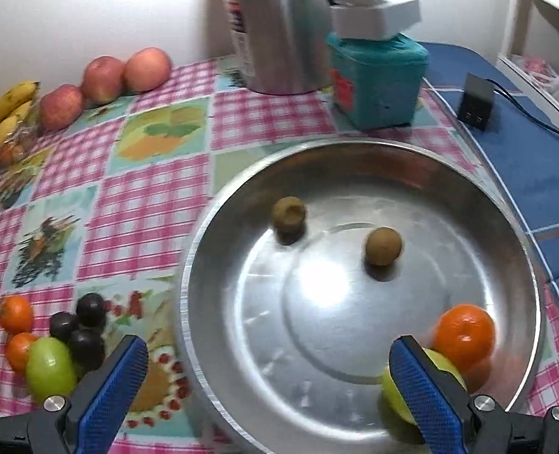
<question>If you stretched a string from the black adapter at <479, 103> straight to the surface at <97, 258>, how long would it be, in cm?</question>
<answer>39.3 cm</answer>
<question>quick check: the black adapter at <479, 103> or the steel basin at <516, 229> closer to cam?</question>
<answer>the steel basin</answer>
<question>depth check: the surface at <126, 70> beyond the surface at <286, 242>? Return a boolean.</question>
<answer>true</answer>
